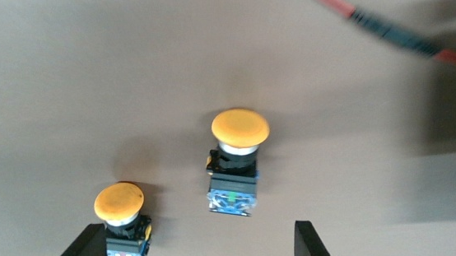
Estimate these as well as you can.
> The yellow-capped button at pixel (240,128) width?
3.9 cm
